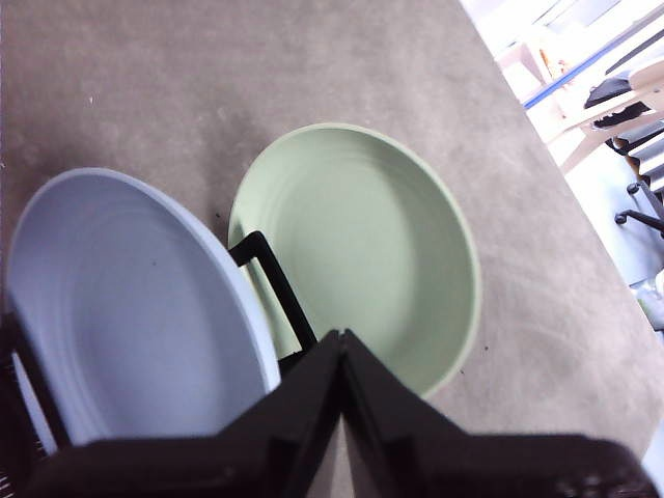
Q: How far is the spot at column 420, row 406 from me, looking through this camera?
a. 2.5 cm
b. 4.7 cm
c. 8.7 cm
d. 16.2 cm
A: c
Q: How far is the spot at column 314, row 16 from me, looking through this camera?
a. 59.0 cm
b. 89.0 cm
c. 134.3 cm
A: a
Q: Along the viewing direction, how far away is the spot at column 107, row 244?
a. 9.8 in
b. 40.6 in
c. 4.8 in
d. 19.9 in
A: a
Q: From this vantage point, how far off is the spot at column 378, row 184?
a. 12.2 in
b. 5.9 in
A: a
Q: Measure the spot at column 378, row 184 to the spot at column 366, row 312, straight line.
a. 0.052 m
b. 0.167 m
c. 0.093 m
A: c
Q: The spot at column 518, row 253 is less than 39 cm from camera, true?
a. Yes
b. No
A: b
